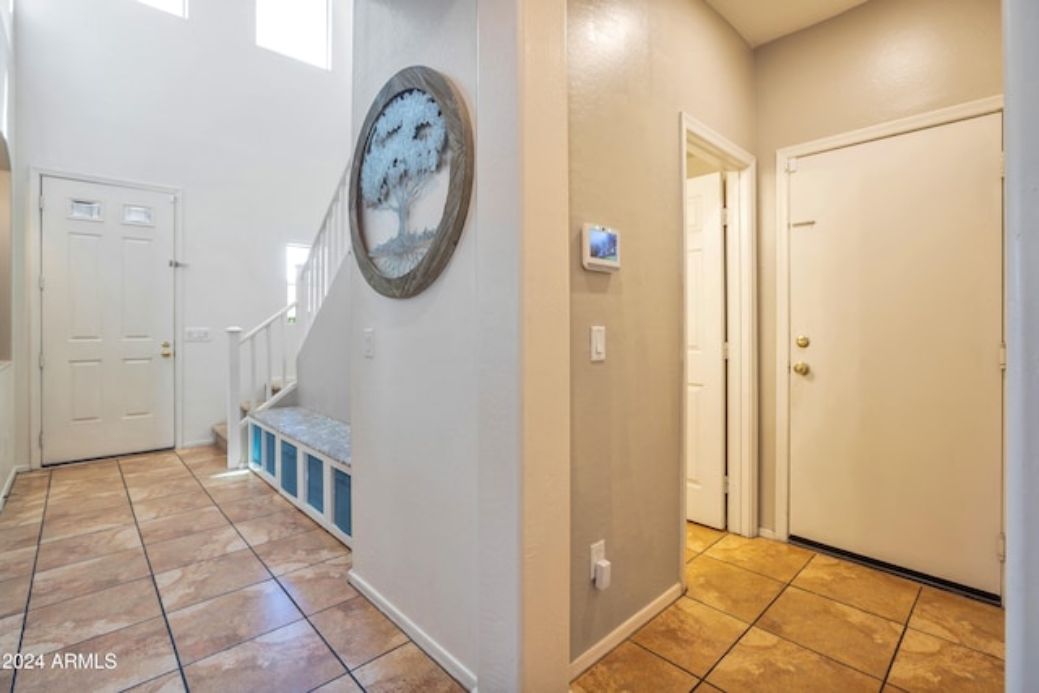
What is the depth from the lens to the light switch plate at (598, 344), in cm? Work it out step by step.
Opposite edges: (598, 325), (598, 362)
Physical span across the view ≈ 12.4 cm
Apparent span = 362 - 325 = 37 px
Focal length ≈ 490 px
Depth = focal length × physical span / apparent span = 490 × 12.4 / 37 = 164.2 cm
